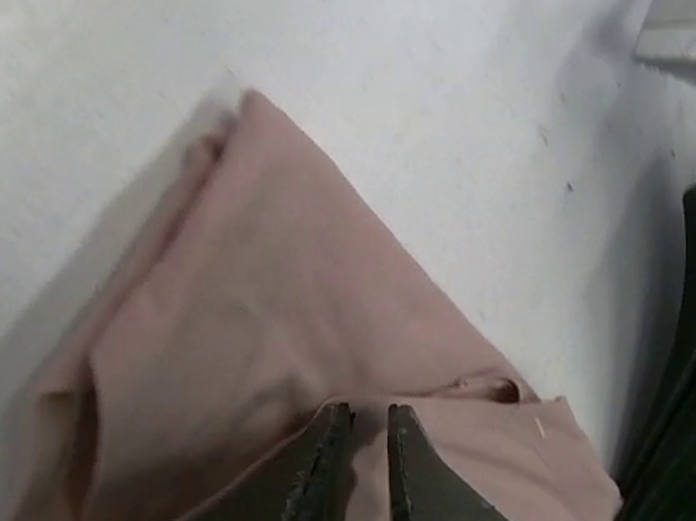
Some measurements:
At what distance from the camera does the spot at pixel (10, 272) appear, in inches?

4.5in

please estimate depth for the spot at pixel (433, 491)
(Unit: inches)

3.5in

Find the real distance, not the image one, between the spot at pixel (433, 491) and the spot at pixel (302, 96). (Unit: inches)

3.6in

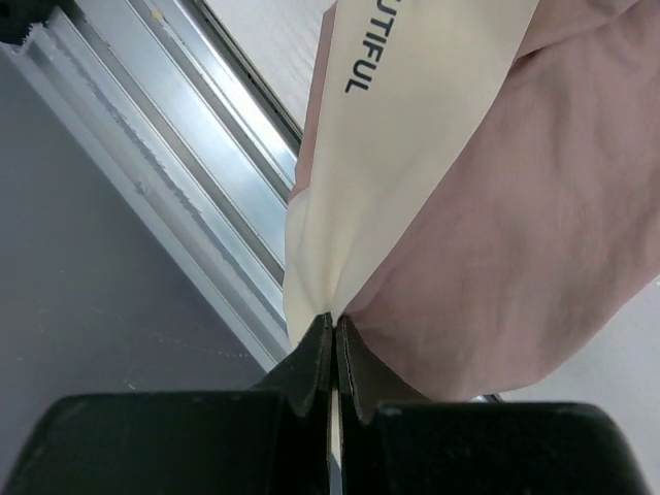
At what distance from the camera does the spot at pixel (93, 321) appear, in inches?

9.6in

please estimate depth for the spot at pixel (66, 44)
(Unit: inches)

7.4in

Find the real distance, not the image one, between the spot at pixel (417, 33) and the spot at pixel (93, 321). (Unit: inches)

9.3in

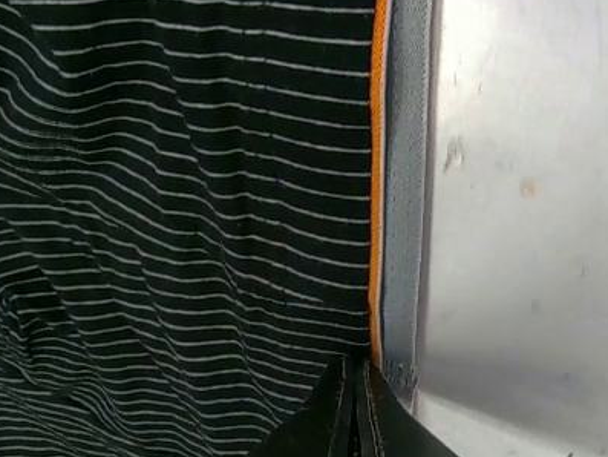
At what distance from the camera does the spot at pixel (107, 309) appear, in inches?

7.5in

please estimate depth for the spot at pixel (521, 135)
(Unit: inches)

4.2in

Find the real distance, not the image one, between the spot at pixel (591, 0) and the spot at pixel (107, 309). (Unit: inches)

6.2in

